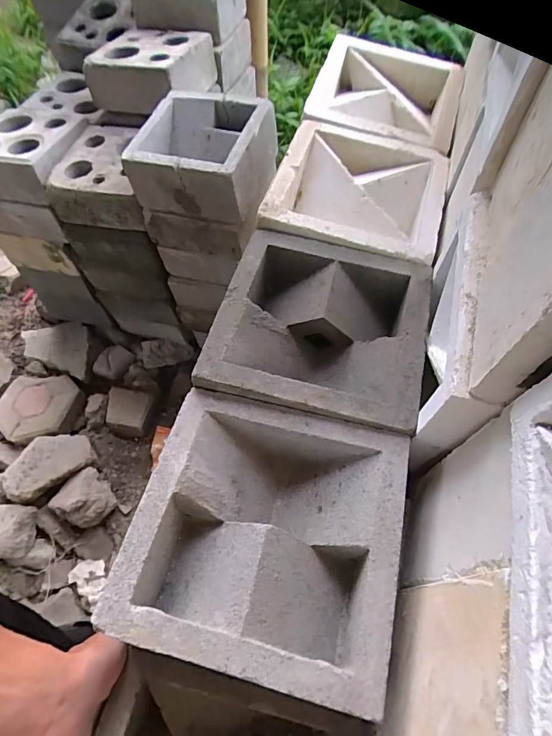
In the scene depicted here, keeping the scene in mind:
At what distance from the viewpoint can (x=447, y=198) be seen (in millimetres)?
526

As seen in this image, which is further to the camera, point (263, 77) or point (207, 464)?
point (263, 77)

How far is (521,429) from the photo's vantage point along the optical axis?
0.23m

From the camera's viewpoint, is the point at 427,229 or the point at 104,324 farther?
the point at 104,324

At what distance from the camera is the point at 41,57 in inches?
63.57

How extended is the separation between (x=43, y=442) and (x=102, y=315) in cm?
34.8

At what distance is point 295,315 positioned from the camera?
463mm

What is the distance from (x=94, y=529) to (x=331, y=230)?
858 mm

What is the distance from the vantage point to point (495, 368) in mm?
254

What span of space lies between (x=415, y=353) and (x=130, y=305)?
82.3 centimetres

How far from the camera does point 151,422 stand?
3.521 ft

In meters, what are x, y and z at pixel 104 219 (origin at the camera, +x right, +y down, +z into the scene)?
(-0.332, -0.289, 0.843)

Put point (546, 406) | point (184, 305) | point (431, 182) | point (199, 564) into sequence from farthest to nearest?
point (184, 305)
point (431, 182)
point (199, 564)
point (546, 406)

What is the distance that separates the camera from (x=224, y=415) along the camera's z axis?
0.38 meters

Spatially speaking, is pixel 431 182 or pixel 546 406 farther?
pixel 431 182

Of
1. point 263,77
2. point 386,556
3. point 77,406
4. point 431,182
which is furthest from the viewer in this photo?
point 263,77

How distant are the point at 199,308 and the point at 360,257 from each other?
575 mm

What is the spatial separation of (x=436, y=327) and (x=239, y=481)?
236 mm

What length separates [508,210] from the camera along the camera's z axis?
1.025ft

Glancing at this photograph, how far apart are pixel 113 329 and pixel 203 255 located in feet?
1.54

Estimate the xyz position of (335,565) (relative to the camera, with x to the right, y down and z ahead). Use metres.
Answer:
(0.050, 0.167, 0.366)

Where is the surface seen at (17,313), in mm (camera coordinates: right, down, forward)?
(-772, -164, 1297)

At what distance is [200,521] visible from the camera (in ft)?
1.24
